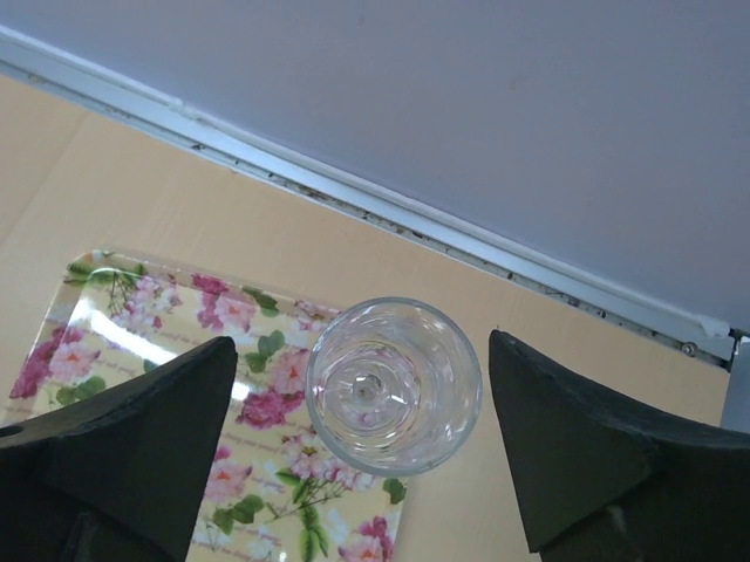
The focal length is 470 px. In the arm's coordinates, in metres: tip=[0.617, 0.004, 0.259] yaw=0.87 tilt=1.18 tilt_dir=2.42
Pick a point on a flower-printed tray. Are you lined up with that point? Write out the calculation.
Flower-printed tray: pixel (285, 502)
Spot straight below the gripper: (353, 395)
Error right in the image ≈ -0.048 m
Error up in the image ≈ -0.078 m
Image right, in the arm's axes = (cos(yaw), sin(yaw)) = (cos(0.87), sin(0.87)) = (0.645, 0.764)
Image up, in the arm's axes = (-sin(yaw), cos(yaw)) = (-0.764, 0.645)
Move = error right * image right + error up * image up = -0.048 * (0.645, 0.764) + (-0.078) * (-0.764, 0.645) = (0.029, -0.087) m
Target = tip + move = (0.617, 0.004) + (0.029, -0.087) = (0.646, -0.083) m
Distance to move = sqrt(0.029^2 + (-0.087)^2) = 0.092 m
Lined up (within 0.02 m)? 0.092 >= 0.02, so no
